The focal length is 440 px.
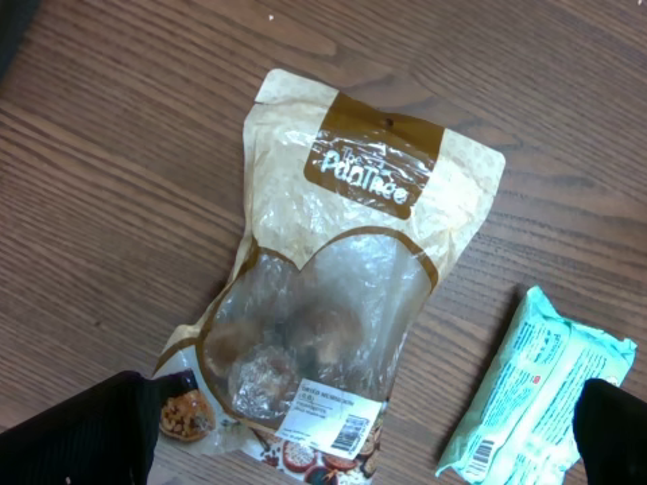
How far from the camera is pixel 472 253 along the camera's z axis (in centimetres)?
27.1

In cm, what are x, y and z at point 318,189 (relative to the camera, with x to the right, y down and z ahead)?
(-0.2, -3.0, 24.7)

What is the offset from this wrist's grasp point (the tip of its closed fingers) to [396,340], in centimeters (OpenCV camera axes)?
(3.5, 2.3, 15.6)

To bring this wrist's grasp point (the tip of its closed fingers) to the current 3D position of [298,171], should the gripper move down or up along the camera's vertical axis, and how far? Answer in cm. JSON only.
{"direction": "up", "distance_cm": 7.3}

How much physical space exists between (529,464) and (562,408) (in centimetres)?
4.0

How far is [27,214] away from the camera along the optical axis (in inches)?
10.88

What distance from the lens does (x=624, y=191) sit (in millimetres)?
269

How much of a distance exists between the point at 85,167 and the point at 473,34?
25.4 cm

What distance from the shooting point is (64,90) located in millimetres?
275

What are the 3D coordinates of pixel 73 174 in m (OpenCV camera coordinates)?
(-0.149, -0.041, 0.276)

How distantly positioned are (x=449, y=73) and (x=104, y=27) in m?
0.21

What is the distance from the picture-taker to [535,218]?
0.886 feet

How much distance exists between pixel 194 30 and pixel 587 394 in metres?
0.28

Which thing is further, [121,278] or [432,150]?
[121,278]

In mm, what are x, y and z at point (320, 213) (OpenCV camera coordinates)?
(-1, -16, 247)

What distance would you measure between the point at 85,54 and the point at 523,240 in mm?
293

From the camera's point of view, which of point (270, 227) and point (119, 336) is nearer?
point (270, 227)

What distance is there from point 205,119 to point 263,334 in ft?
0.45

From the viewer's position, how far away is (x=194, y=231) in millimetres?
274

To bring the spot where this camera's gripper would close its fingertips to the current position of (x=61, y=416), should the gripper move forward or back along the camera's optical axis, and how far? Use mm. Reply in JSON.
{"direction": "back", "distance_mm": 20}

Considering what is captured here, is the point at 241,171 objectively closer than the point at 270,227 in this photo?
No

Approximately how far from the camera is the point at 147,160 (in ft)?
0.90

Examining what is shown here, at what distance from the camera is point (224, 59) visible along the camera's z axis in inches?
10.76

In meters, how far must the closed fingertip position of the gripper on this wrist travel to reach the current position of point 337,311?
0.15

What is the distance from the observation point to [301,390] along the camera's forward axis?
232 mm
